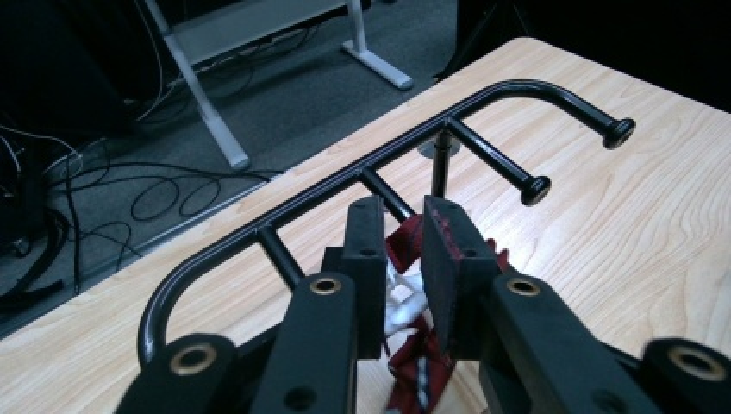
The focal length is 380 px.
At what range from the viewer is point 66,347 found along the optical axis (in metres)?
0.32

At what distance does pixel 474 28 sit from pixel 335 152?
3.855 ft

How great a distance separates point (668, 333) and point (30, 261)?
1.61 m

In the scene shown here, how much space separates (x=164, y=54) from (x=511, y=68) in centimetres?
159.1

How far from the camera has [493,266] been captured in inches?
2.92

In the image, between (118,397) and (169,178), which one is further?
(169,178)

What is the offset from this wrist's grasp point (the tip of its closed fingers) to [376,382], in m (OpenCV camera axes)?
(-0.002, 0.117, 0.153)

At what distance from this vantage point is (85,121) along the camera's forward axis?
1.35 m

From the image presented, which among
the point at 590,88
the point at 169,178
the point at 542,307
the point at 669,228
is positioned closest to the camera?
the point at 542,307

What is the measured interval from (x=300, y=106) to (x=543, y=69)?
1218 millimetres

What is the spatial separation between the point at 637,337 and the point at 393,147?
253 millimetres

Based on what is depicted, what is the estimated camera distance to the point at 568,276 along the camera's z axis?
0.31 m

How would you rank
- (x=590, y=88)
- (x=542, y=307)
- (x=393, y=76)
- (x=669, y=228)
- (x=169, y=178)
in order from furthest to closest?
1. (x=393, y=76)
2. (x=169, y=178)
3. (x=590, y=88)
4. (x=669, y=228)
5. (x=542, y=307)

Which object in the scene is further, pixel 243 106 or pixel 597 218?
pixel 243 106

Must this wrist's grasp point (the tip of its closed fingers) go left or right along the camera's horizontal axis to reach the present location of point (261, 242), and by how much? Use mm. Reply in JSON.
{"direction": "left", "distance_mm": 47}

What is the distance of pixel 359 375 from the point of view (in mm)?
271

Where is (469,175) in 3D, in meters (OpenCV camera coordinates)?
(0.108, -0.034, 0.388)

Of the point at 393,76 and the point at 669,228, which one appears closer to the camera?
the point at 669,228

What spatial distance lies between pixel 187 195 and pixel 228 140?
10.33 inches

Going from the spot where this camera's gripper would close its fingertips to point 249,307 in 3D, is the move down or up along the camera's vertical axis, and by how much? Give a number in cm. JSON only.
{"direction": "down", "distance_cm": 8.0}

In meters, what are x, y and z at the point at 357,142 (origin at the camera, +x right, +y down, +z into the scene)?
(-0.010, -0.076, 0.440)

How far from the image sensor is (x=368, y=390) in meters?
0.26

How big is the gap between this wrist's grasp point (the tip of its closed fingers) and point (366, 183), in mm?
36

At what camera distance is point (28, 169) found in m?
1.36

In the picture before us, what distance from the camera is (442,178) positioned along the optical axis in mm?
189

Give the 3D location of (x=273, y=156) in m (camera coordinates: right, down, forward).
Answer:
(-0.346, -0.192, 1.398)

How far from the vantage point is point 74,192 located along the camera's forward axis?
1400 millimetres
